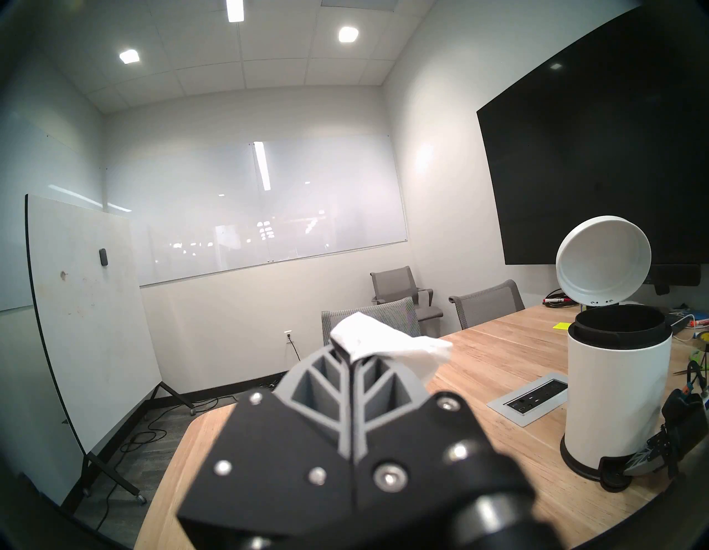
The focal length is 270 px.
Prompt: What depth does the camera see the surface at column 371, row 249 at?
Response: Estimated at 2.89 m.

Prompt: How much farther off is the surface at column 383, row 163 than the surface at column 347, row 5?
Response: Roughly 1.23 m farther from the camera.

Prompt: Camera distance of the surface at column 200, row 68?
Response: 2.06 m or so.

